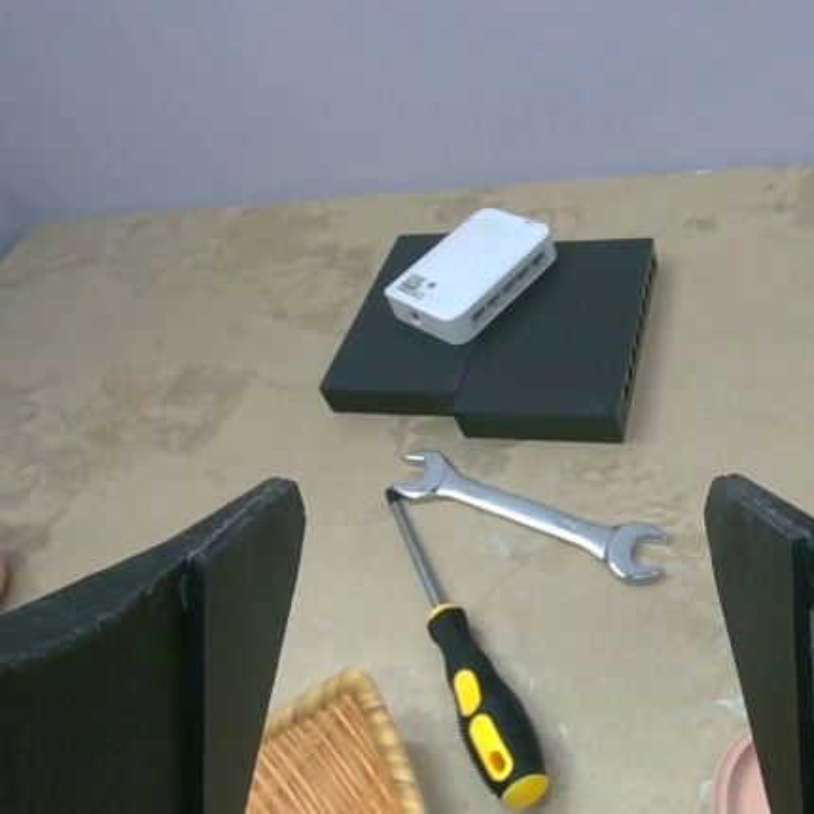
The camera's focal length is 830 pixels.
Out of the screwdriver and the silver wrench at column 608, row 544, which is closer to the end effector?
screwdriver
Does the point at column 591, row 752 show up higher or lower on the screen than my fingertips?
lower
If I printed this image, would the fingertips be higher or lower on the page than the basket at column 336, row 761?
higher
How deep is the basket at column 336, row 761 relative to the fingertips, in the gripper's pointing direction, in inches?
1.5
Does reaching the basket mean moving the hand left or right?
left
